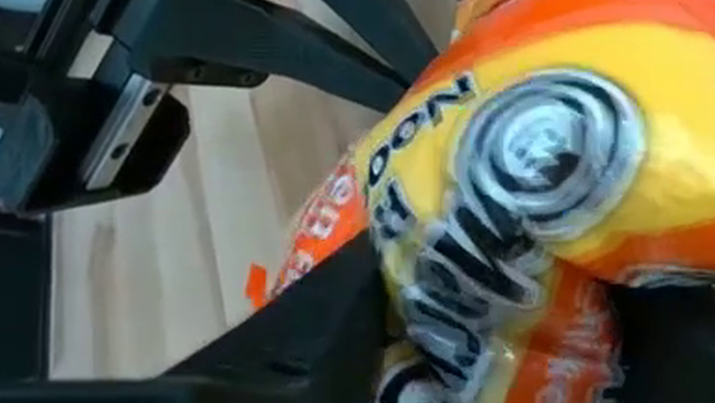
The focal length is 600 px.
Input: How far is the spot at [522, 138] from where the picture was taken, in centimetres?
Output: The depth is 6.8 cm.
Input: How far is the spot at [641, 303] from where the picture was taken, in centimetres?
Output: The depth is 7.8 cm.
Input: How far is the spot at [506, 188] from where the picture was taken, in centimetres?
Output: The depth is 6.8 cm.
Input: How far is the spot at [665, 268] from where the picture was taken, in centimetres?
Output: The depth is 6.4 cm.
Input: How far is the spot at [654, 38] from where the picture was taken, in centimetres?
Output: The depth is 6.5 cm.
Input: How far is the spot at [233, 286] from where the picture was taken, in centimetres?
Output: The depth is 22.6 cm.
